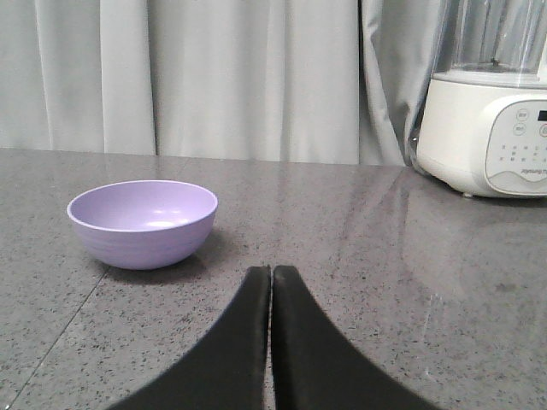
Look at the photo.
lateral gap from the fingertips to the bowl (cm):
left: 14.4
gripper approach offset of the bowl (cm):
30.0
